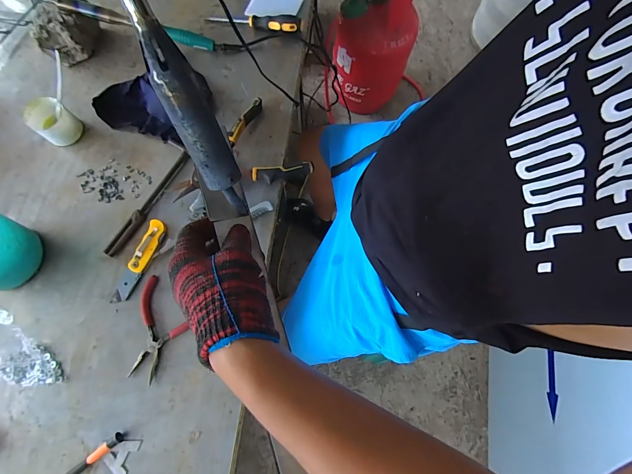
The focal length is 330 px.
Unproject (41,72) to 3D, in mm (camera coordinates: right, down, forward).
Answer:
(-536, -321, 640)

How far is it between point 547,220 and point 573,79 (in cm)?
10.0

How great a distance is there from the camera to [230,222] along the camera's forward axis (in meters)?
0.329

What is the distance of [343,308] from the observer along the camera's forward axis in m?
0.508

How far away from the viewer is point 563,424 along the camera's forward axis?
2.807 feet

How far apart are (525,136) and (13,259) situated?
2.184 ft

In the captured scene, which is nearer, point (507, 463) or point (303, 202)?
point (507, 463)

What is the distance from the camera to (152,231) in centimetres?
53.9

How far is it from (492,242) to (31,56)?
887 millimetres

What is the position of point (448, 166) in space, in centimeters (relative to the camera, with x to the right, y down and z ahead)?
(14.1, -7.5, 34.9)

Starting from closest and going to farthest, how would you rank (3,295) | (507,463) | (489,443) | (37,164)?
(3,295)
(37,164)
(507,463)
(489,443)

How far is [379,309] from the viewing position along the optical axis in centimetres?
46.6

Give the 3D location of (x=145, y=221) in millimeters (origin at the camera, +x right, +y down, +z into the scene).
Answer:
(-289, -26, 555)

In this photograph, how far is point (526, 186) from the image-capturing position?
0.272m

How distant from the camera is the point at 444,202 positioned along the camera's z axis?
0.350 m

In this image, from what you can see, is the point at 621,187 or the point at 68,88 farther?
the point at 68,88

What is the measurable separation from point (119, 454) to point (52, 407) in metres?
0.124

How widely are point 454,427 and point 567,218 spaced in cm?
115.9

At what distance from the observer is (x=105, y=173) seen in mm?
583

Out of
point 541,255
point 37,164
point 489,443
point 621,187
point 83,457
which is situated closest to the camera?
point 621,187

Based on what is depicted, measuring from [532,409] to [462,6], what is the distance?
6.131 feet

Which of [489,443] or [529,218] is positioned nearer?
[529,218]

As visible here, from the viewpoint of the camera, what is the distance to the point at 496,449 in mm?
1057
